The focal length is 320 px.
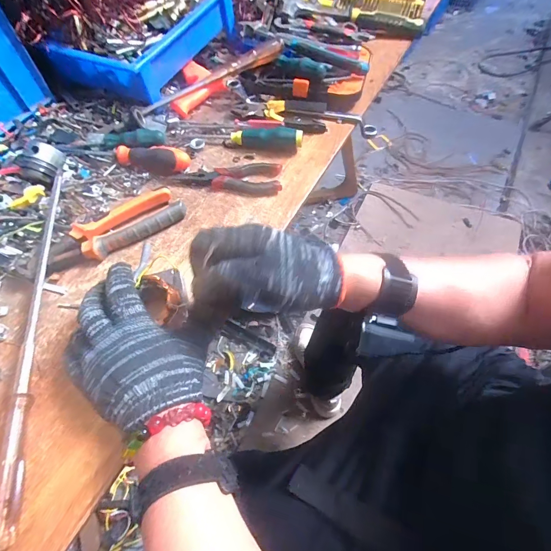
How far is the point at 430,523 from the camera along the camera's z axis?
0.321 metres

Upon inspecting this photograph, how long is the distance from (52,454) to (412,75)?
9.533 ft

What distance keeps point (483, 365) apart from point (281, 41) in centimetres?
61.1

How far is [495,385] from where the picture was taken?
411 millimetres

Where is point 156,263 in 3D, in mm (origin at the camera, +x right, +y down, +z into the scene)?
(-144, -15, 390)

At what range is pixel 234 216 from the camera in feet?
1.415

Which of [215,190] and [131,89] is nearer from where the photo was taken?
[215,190]

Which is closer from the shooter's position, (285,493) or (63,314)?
(63,314)

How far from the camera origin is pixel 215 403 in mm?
995

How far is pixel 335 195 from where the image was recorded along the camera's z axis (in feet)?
4.836

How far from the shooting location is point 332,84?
564 millimetres

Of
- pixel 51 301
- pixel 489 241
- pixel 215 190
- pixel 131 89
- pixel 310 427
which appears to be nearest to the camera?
pixel 51 301

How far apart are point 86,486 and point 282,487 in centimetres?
22.9

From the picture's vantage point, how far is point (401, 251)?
1272mm

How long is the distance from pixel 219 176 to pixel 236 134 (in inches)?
3.39

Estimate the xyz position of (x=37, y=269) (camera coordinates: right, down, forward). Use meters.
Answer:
(-0.267, -0.007, 0.360)

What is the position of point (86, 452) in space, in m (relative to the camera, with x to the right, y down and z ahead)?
(-0.171, 0.161, 0.292)

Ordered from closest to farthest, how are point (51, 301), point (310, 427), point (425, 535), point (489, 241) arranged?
point (425, 535), point (51, 301), point (310, 427), point (489, 241)

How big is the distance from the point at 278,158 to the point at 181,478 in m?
0.428

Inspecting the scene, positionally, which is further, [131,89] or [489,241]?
[489,241]

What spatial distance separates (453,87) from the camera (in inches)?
89.82

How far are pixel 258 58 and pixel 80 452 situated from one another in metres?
0.617

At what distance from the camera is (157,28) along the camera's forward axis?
20.77 inches
